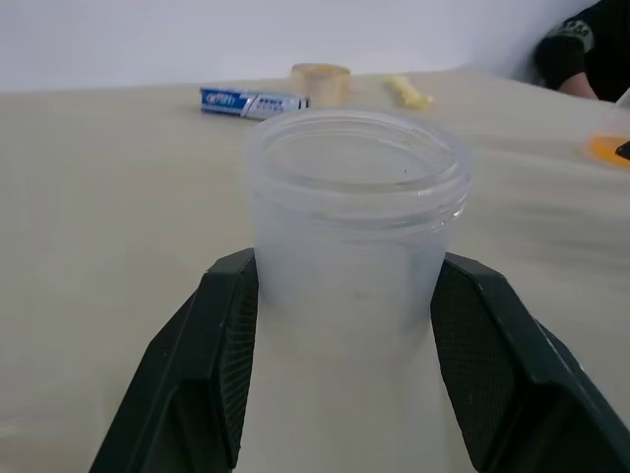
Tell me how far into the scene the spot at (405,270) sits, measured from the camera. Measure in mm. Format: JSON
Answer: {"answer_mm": 79}
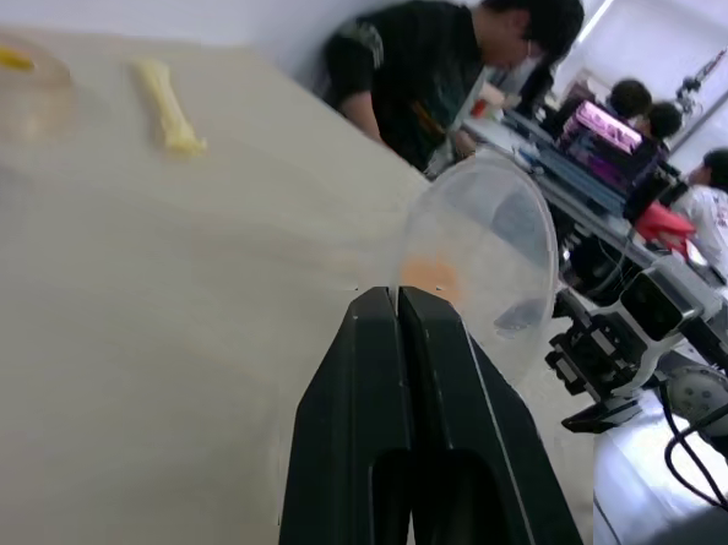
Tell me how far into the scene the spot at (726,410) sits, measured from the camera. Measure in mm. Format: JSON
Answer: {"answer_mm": 354}
